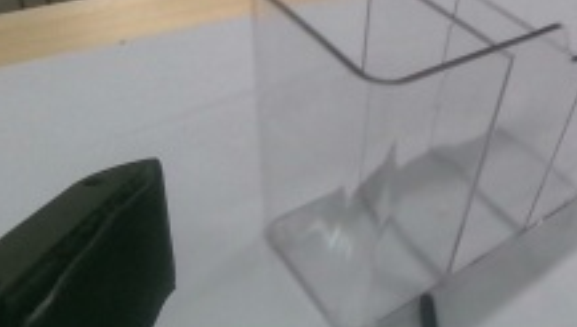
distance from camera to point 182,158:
25.4 centimeters.
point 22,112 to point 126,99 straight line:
4.3 centimeters.
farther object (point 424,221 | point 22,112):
Point 22,112.
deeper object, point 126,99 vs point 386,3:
Point 126,99.
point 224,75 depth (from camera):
29.8 centimeters.
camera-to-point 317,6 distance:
17.7 centimeters.
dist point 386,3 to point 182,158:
11.9 centimeters.
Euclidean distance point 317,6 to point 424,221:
7.3 centimeters.
